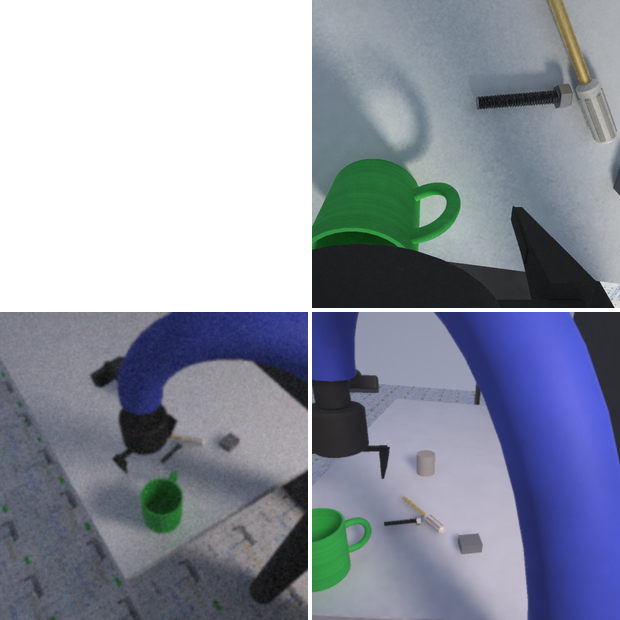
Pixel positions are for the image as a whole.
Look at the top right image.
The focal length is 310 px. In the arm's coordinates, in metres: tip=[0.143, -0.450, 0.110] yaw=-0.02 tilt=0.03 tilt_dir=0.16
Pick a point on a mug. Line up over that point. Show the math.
Mug: pixel (379, 208)
Where the gripper would land: (410, 121)
Error right in the picture ≈ -0.019 m
Error up in the picture ≈ -0.035 m
Picture right, in the arm's axes = (cos(yaw), sin(yaw)) = (cos(-0.02), sin(-0.02)) = (1.000, -0.020)
Picture up, in the arm's axes = (-sin(yaw), cos(yaw)) = (0.020, 1.000)
Move = error right · picture right + error up · picture up = -0.019 · (1.000, -0.020) + (-0.035) · (0.020, 1.000) = (-0.020, -0.035) m
Goal = tip + move = (0.143, -0.450) + (-0.020, -0.035) = (0.123, -0.485) m
Distance to move = √((-0.020)² + (-0.035)²) = 0.040 m
Lined up to begin with (within 0.02 m)? 0.040 ≥ 0.02, so no
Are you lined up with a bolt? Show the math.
Bolt: pixel (553, 96)
Where the gripper would land: (410, 121)
Error right in the picture ≈ 0.104 m
Error up in the picture ≈ 0.021 m
Picture right, in the arm's axes = (cos(yaw), sin(yaw)) = (cos(-0.02), sin(-0.02)) = (1.000, -0.020)
Picture up, in the arm's axes = (-sin(yaw), cos(yaw)) = (0.020, 1.000)
Move = error right · picture right + error up · picture up = 0.104 · (1.000, -0.020) + 0.021 · (0.020, 1.000) = (0.104, 0.019) m
Goal = tip + move = (0.143, -0.450) + (0.104, 0.019) = (0.247, -0.431) m
Distance to move = √(0.104² + 0.019²) = 0.106 m
Lined up (within 0.02 m)? 0.106 ≥ 0.02, so no
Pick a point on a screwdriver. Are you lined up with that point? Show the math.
Screwdriver: pixel (586, 85)
Where the gripper would land: (410, 121)
Error right in the picture ≈ 0.124 m
Error up in the picture ≈ 0.028 m
Picture right, in the arm's axes = (cos(yaw), sin(yaw)) = (cos(-0.02), sin(-0.02)) = (1.000, -0.020)
Picture up, in the arm's axes = (-sin(yaw), cos(yaw)) = (0.020, 1.000)
Move = error right · picture right + error up · picture up = 0.124 · (1.000, -0.020) + 0.028 · (0.020, 1.000) = (0.125, 0.026) m
Goal = tip + move = (0.143, -0.450) + (0.125, 0.026) = (0.268, -0.424) m
Distance to move = √(0.125² + 0.026²) = 0.128 m
Lined up (within 0.02 m)? 0.128 ≥ 0.02, so no
